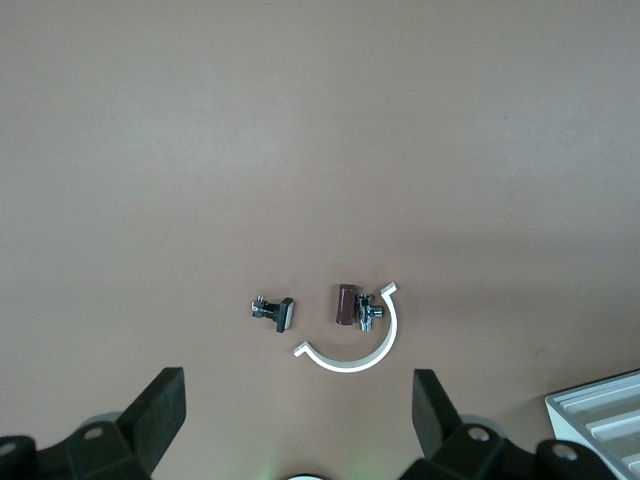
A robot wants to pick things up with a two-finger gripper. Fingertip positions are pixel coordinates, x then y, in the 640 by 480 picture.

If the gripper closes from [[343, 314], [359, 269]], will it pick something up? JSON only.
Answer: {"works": false, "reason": "finger_hits_object"}

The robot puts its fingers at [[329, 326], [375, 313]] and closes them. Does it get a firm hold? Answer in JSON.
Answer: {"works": false, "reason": "finger_hits_object"}

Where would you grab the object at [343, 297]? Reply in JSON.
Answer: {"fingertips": [[347, 328], [366, 287]]}

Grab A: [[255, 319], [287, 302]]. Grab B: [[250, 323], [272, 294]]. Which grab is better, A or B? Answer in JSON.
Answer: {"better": "B", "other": "finger_hits_object"}

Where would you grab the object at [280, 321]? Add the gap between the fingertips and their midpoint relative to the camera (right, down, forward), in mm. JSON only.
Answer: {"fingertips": [[268, 331], [288, 286]], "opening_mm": 84, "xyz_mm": [-73, 106, 636]}

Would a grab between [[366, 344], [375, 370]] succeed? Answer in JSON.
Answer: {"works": true}

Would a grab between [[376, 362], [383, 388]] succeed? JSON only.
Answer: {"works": false, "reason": "misses"}

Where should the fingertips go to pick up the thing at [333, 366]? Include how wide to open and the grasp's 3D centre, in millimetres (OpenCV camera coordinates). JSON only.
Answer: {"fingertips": [[364, 344], [377, 370]], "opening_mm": 51, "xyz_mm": [80, 189, 646]}

